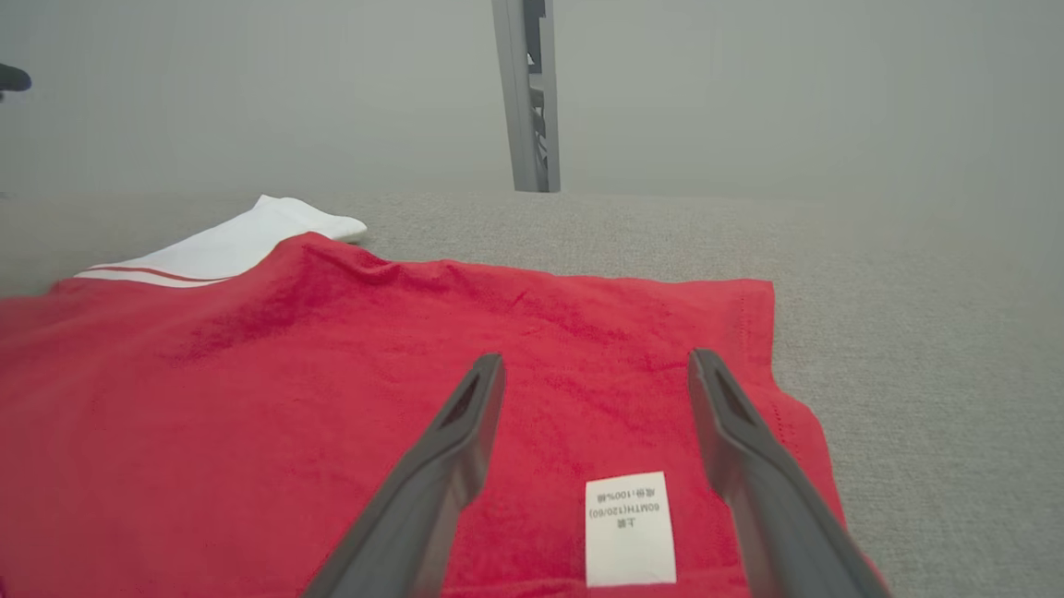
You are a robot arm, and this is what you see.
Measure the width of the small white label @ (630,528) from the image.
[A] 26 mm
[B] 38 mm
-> A
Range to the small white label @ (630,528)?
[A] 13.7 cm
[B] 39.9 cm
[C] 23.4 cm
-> A
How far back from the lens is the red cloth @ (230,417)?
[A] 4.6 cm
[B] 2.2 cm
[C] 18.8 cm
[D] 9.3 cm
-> C
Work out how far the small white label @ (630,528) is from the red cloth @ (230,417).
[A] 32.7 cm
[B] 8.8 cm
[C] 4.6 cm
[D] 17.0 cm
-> D
